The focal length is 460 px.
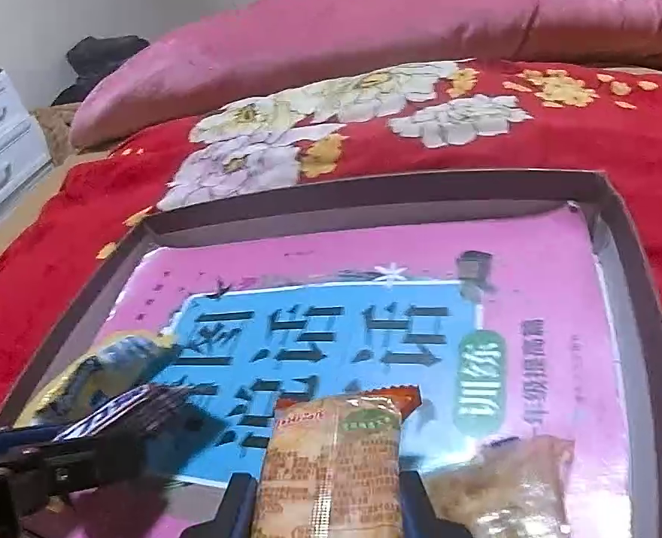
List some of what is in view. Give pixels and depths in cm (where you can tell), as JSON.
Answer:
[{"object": "orange cracker pack", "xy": [324, 533], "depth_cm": 8.8}, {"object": "clear snack bag", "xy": [512, 505]}]

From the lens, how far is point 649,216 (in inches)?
8.02

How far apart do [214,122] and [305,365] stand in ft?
1.347

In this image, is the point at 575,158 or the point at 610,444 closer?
the point at 610,444

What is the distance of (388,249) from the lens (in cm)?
24.9

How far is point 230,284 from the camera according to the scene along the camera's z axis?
10.56 inches

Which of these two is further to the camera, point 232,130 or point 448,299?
point 232,130

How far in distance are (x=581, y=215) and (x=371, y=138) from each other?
16.4 centimetres

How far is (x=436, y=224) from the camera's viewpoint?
252 mm

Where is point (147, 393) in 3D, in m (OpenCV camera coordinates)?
(-0.074, 0.048, 0.171)

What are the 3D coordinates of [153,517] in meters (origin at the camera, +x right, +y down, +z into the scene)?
(-0.074, 0.098, 0.158)

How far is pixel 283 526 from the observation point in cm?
9.2

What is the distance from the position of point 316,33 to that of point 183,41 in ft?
0.782

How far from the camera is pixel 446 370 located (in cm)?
17.6

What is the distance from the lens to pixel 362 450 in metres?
0.113

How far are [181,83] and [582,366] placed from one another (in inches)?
24.85

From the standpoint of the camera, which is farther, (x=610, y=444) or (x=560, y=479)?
(x=610, y=444)

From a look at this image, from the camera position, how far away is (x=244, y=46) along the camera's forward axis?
1.913ft
